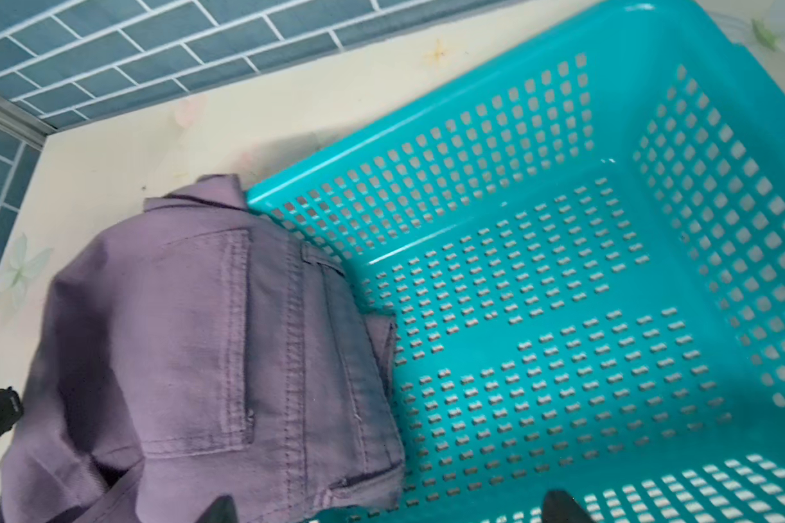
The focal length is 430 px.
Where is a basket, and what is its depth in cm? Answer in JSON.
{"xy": [684, 341], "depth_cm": 26.4}
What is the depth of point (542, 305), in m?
0.305
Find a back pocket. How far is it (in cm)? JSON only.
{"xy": [178, 296], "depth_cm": 26.7}
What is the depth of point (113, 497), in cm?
28.7
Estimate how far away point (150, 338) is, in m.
0.260
